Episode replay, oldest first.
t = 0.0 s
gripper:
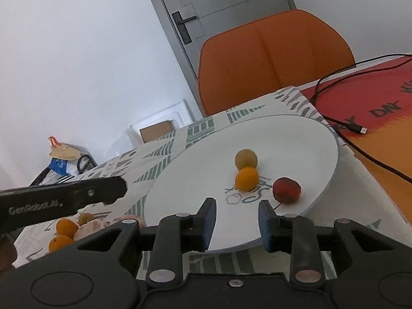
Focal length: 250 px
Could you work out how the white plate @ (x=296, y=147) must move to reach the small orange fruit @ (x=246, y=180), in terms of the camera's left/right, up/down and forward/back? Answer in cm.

Left by 5.5 centimeters, down by 3.2 centimeters, back by 1.5 centimeters.

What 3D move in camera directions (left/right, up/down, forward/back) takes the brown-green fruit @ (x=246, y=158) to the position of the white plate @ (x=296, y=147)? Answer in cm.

Right by 5.5 centimeters, up by 1.1 centimeters, back by 0.6 centimeters.

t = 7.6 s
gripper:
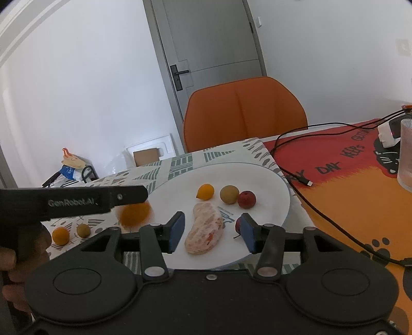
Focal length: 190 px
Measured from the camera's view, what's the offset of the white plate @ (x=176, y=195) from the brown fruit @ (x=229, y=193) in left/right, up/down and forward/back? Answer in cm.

Left by 8.1 centimeters, down by 0.6 centimeters, forward by 3.3 centimeters.

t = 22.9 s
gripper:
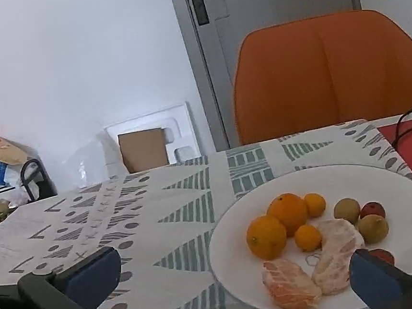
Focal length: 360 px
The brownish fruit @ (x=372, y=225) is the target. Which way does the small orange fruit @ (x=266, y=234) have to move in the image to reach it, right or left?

Right.

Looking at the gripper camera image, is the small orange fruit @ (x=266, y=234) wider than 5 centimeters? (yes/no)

No.

